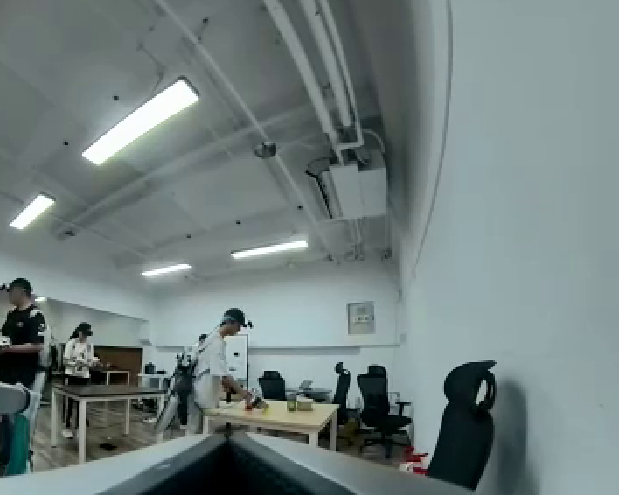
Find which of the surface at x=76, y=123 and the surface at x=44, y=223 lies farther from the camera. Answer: The surface at x=44, y=223
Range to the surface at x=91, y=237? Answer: About 4.25m
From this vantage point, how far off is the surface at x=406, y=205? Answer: About 3.06m
